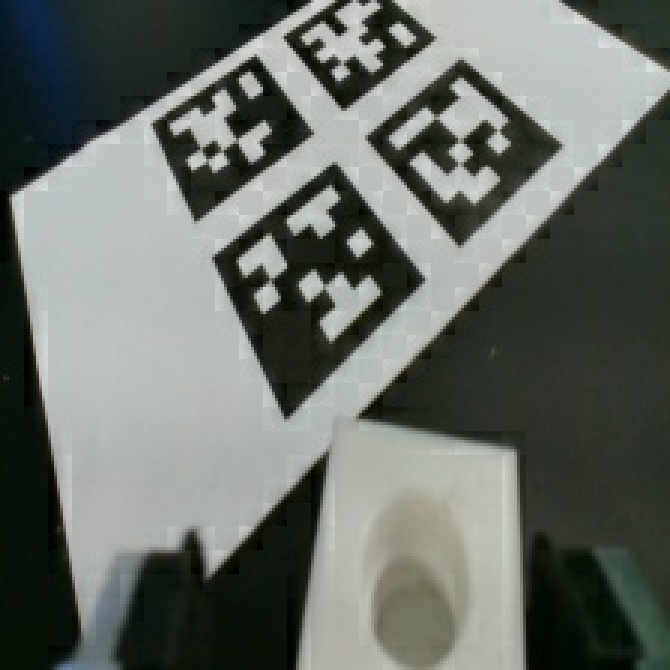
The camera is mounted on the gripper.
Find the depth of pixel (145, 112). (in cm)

19.8 centimetres

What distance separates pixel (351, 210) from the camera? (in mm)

156 millimetres

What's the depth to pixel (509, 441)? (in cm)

11.4 centimetres

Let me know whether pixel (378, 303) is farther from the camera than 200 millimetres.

no

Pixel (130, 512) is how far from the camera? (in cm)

11.5 centimetres

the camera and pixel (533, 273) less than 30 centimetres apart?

yes

